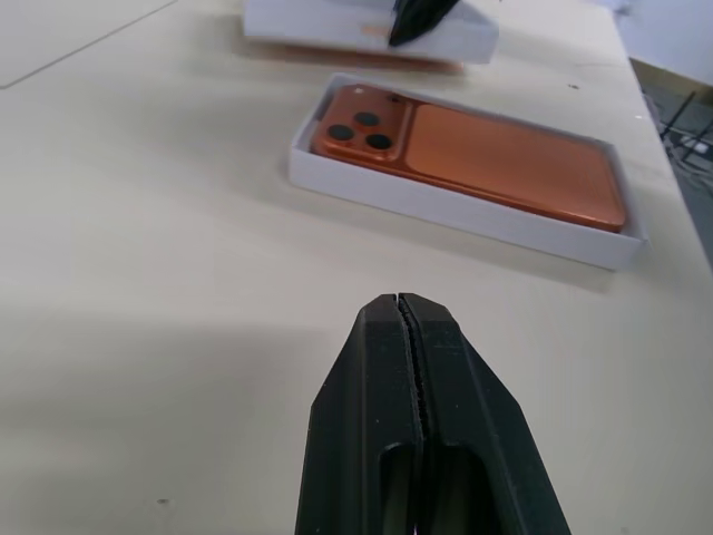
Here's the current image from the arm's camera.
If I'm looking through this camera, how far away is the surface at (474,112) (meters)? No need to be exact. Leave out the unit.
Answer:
0.26
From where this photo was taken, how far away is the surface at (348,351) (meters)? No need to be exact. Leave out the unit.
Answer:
0.07
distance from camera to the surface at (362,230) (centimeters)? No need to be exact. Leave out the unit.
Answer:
20
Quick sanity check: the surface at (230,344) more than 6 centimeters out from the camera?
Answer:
Yep
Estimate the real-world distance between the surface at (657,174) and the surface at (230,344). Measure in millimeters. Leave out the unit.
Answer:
288
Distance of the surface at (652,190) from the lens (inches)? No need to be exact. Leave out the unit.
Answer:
11
